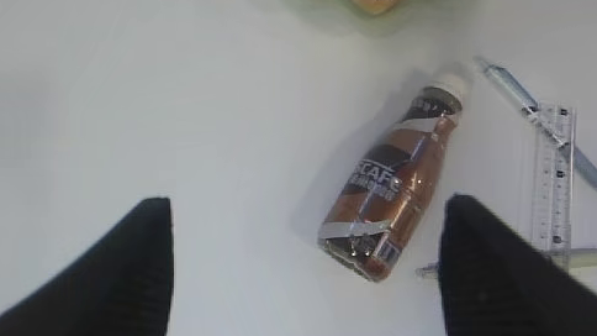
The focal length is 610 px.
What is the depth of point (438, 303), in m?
0.456
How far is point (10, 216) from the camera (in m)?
0.478
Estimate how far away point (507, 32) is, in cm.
51.9
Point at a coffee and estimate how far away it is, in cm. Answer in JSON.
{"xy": [394, 180], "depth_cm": 42.8}
